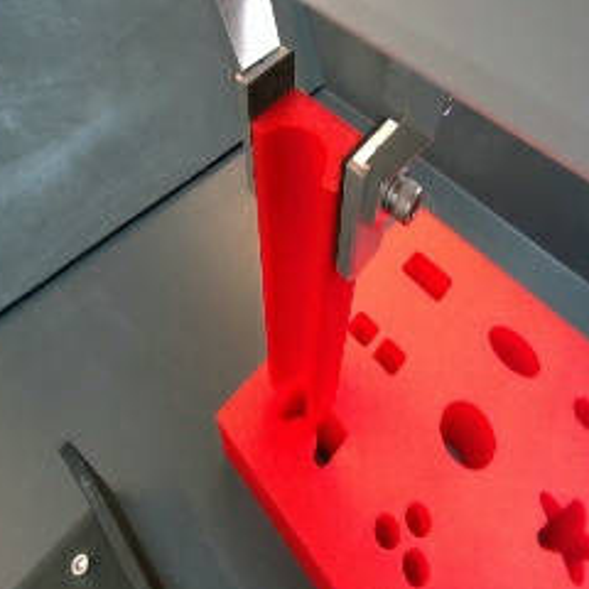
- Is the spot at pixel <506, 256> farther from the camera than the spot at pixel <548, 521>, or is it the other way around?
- The spot at pixel <506, 256> is the more distant one.
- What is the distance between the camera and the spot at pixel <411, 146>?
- The camera is 10.5 cm from the spot at pixel <411, 146>.
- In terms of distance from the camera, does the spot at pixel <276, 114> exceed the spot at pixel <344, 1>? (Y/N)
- Y
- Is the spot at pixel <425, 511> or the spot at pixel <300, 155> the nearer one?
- It looks like the spot at pixel <300, 155> is nearer.
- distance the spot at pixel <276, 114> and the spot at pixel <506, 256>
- 34.1 cm
